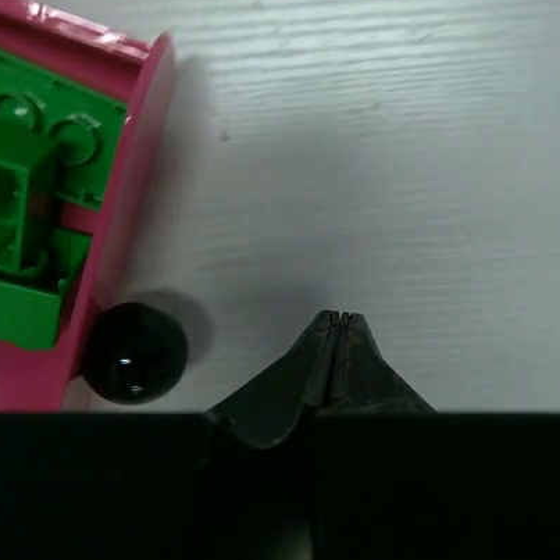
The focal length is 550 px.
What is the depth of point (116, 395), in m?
0.15
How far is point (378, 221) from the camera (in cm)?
18.6
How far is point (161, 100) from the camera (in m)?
0.15
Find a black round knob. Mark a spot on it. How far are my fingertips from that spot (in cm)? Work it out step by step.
Where the fingertips would meet: at (340, 325), depth ~ 14.9 cm
Black round knob: at (138, 345), depth ~ 15.2 cm
Ahead = object depth - fingertip depth = 15.2 - 14.9 = 0.3 cm
Right of the fingertips ~ -5.7 cm
Down from the fingertips ~ 0.6 cm
Straight-line distance = sqrt(ahead**2 + right**2 + down**2) = sqrt(0.3**2 + (-5.7)**2 + 0.6**2) = 5.7 cm
